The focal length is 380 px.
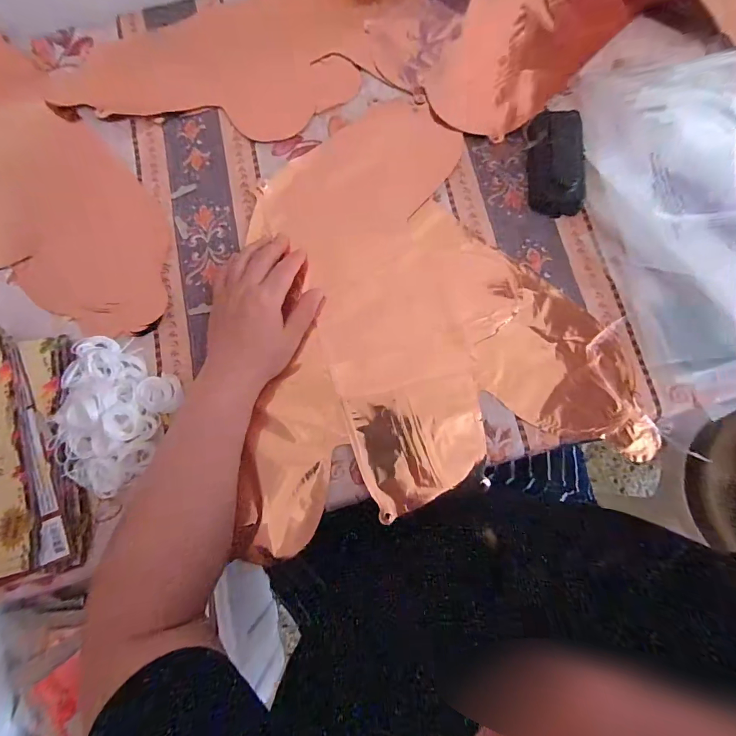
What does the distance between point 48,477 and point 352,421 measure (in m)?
0.255

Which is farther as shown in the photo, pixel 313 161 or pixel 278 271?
pixel 313 161

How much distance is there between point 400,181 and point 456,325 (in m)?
0.164

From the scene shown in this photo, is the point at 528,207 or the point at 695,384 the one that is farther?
the point at 528,207

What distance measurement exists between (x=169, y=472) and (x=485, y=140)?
0.447 m

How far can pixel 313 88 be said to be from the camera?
41.5cm

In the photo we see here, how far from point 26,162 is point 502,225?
19.99 inches

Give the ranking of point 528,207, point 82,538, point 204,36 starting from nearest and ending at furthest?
point 82,538
point 528,207
point 204,36

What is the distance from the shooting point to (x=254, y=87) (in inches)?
16.39

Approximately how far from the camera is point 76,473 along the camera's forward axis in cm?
32.8

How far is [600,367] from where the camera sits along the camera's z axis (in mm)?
346

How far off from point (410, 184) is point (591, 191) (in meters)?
0.175

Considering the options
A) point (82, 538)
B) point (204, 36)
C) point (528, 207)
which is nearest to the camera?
point (82, 538)

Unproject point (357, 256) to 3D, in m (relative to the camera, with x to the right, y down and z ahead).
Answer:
(-0.010, -0.113, 0.386)

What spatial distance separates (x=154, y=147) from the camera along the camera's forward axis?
0.408 m

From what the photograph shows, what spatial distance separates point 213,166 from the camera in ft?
1.319

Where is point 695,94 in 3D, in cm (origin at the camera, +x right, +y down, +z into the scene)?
(30.6, -25.6, 35.7)

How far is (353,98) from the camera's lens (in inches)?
16.24

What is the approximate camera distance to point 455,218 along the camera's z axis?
384 mm

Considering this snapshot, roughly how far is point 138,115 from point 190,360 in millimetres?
284

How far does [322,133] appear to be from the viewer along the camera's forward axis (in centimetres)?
40.8

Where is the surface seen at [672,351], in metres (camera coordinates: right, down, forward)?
(0.272, -0.015, 0.341)

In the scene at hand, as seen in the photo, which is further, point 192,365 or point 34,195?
point 34,195
